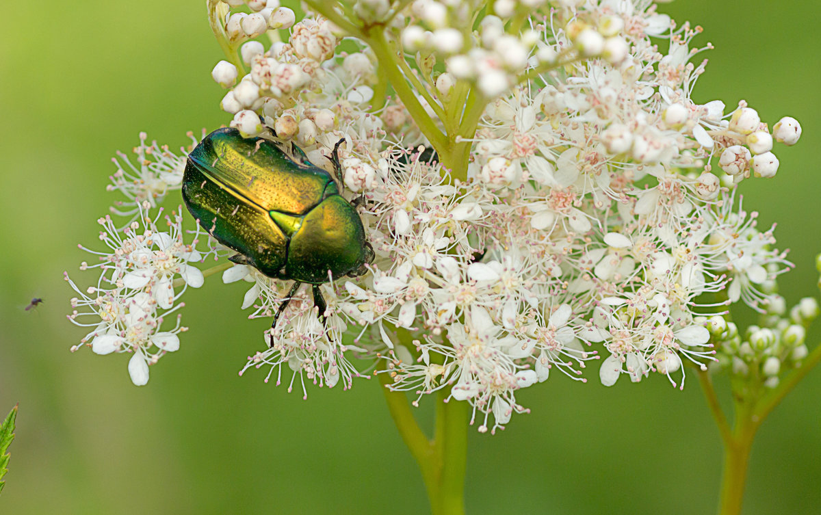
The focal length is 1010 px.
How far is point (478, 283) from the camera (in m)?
0.08
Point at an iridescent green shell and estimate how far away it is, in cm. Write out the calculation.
Position in the image: (272, 209)
Endpoints: (189, 155), (361, 265)
Size in the image = sqrt((361 - 189)^2 + (265 - 155)^2) = 204 px
Physical size: about 1.7 cm
Depth = focal length * physical size / size in the image = 1010 * 1.7 / 204 = 8.4 cm
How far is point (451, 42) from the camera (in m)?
0.07
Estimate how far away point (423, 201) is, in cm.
8.2
